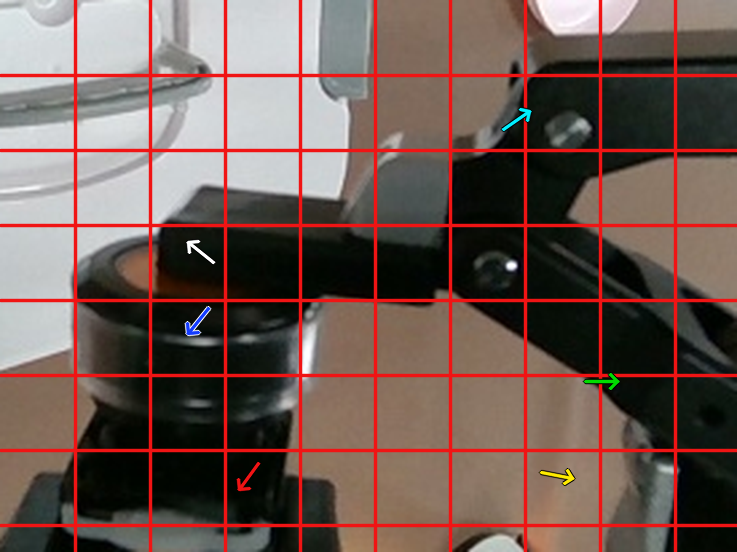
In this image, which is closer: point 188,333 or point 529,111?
point 188,333
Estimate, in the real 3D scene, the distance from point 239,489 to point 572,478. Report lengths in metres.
1.033
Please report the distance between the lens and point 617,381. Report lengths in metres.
0.149
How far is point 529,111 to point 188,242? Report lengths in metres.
0.050
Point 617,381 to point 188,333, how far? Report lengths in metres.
0.062
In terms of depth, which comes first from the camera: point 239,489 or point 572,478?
point 239,489
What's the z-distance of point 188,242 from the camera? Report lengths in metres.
0.135
